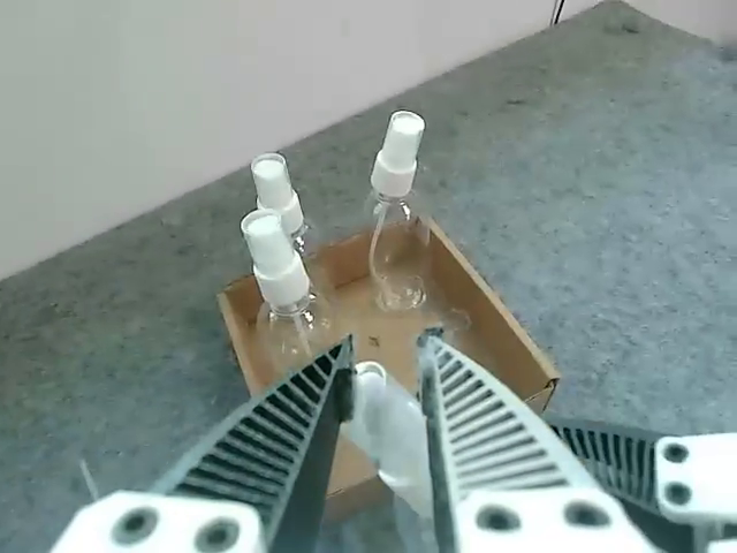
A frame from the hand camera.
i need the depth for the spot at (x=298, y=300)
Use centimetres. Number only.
24.6
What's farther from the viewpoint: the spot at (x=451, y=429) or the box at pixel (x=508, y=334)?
box at pixel (x=508, y=334)
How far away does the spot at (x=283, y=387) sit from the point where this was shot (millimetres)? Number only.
112
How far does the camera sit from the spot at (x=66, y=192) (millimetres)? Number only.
417
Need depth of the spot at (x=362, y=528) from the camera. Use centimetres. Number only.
27.6
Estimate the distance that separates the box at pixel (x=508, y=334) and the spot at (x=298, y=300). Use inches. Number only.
5.2
